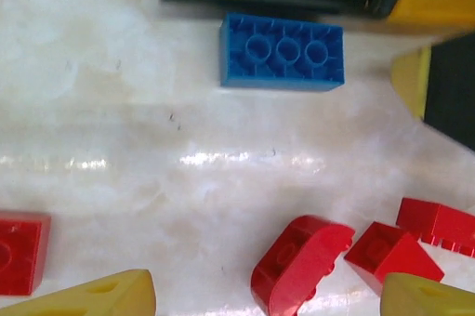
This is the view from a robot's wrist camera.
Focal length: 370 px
### Treating the image as a 2D array with row 0 at the bottom, is the curved red lego at column 303, row 255 in a higher-numbered row than the blue brick at column 268, row 53?
no

### Reading the image from its top edge downward, does the blue brick at column 268, row 53 come after the curved red lego at column 303, row 255?
no

